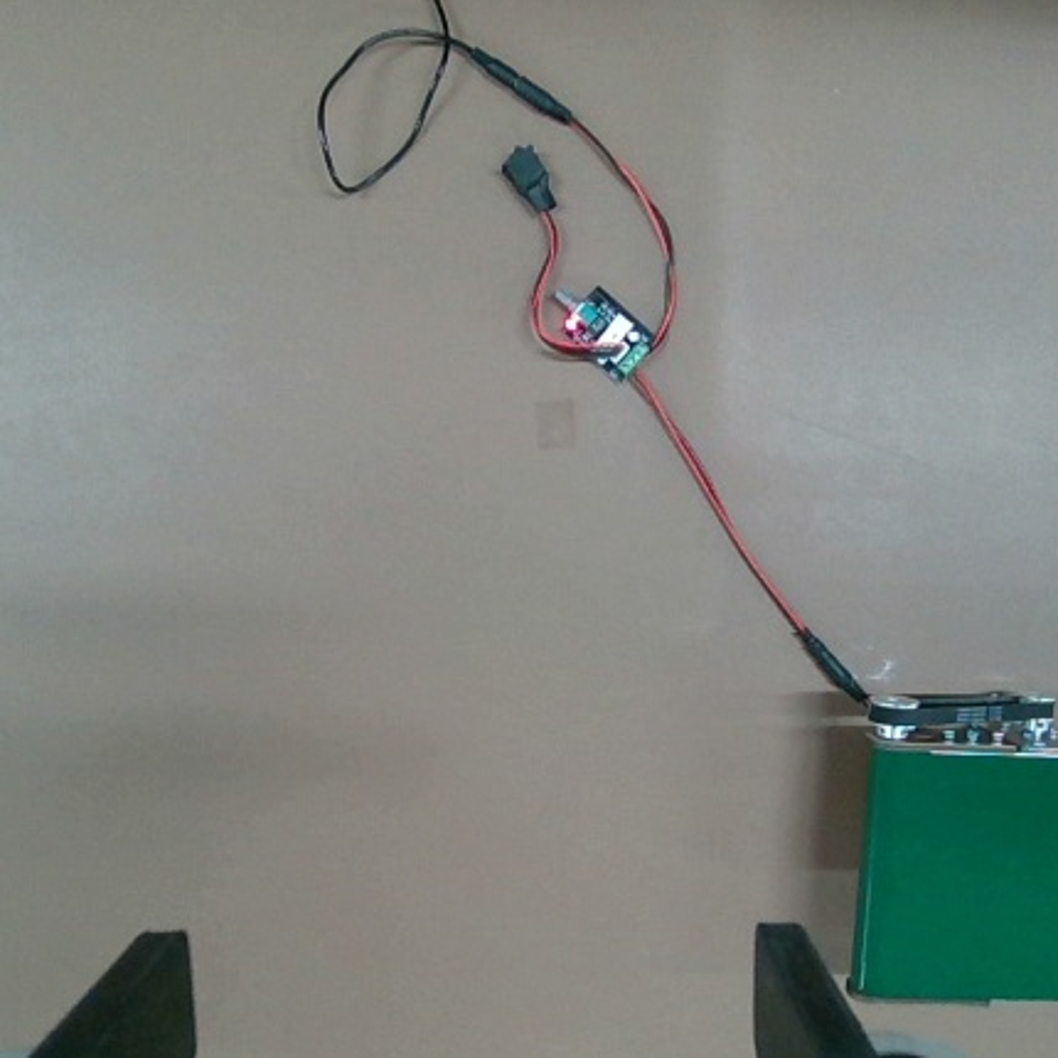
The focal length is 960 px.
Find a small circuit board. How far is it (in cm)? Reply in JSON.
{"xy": [599, 321], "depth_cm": 57.0}
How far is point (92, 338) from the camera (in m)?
0.571
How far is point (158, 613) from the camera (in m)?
0.591
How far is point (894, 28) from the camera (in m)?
0.564
